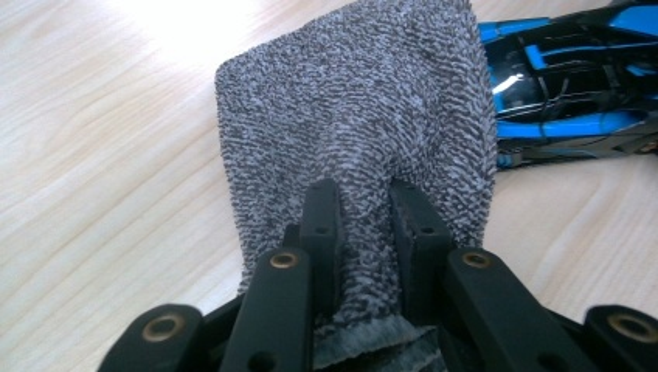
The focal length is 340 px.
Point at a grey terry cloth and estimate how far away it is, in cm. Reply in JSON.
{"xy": [354, 99], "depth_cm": 11.1}
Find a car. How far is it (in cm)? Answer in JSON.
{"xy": [574, 61], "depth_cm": 12.8}
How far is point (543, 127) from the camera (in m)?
0.13
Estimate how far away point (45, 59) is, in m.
0.17
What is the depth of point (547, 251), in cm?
13.4
